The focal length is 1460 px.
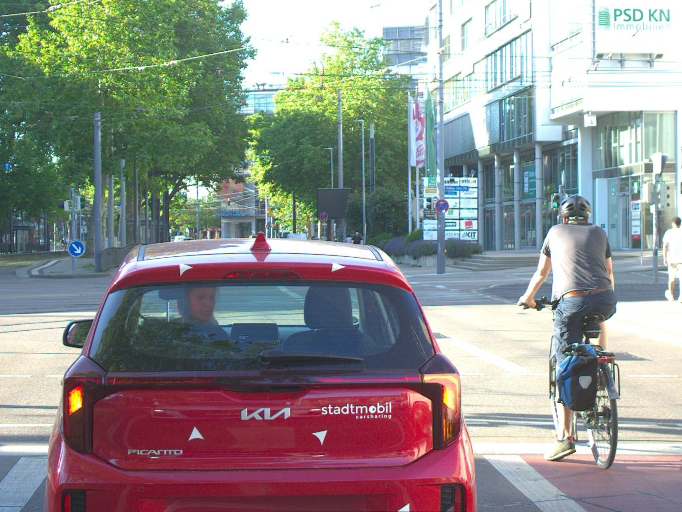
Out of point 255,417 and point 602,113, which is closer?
point 255,417

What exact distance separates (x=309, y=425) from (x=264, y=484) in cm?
26

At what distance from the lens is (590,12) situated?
231ft

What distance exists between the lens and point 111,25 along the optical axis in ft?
203

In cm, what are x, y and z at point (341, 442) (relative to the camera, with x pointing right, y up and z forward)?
(0, -65, 511)

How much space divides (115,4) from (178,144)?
22.2 ft

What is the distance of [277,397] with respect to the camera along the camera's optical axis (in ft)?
16.9

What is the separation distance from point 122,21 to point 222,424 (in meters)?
58.7

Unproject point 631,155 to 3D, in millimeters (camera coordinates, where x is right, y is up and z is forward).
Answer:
(14101, 4826, 70780)

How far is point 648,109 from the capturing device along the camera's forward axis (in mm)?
66616

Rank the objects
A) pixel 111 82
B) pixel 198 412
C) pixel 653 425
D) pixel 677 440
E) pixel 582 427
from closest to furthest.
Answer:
1. pixel 198 412
2. pixel 582 427
3. pixel 677 440
4. pixel 653 425
5. pixel 111 82

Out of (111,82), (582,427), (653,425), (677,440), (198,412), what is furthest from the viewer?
(111,82)

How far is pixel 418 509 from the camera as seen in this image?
16.9 ft

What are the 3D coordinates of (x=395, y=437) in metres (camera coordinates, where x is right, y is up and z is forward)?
(0.19, -0.64, 5.15)

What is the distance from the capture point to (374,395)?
16.8 feet

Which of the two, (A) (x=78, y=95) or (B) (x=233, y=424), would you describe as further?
(A) (x=78, y=95)

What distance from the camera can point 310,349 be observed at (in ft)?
17.0

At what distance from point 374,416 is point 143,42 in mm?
59426

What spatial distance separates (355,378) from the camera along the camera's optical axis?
5246 mm

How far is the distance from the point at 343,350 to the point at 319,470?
1.41 ft

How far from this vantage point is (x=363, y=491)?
16.7ft

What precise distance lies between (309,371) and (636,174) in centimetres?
6613

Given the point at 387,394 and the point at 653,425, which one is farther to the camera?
the point at 653,425
